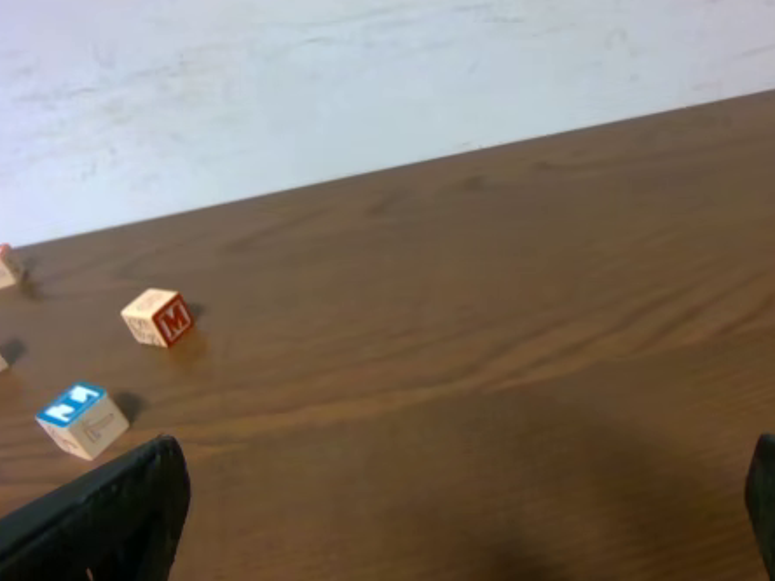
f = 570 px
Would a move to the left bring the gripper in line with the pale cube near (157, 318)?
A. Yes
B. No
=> A
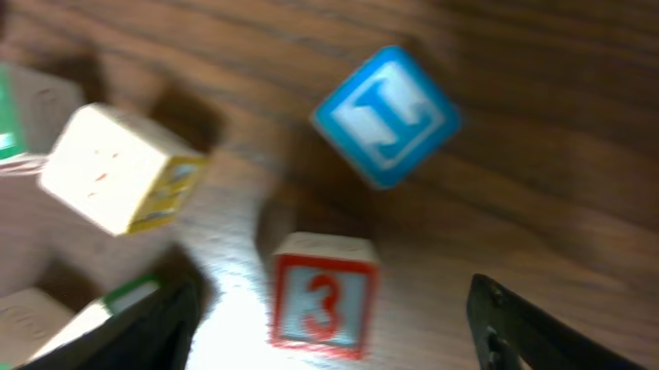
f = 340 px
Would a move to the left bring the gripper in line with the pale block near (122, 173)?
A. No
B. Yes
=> B
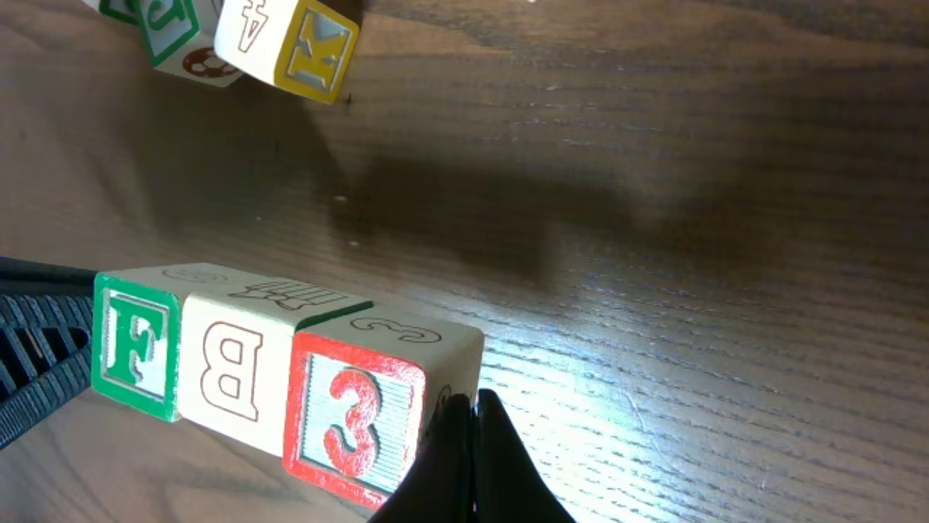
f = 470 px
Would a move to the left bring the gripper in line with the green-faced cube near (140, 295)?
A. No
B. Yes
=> B
